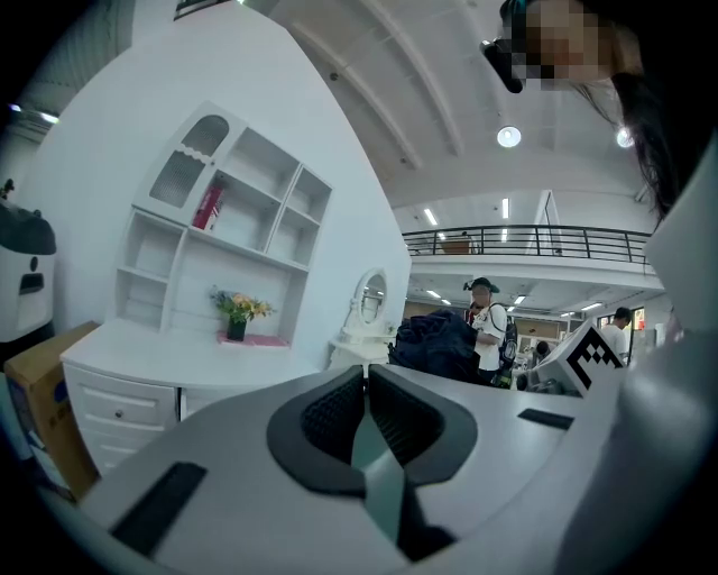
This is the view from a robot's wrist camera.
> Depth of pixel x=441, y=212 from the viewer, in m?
5.19 m
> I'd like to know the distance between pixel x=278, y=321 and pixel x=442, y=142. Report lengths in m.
5.90 m
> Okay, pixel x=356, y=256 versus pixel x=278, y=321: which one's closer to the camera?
Pixel x=278, y=321
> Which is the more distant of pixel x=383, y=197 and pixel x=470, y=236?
Pixel x=470, y=236
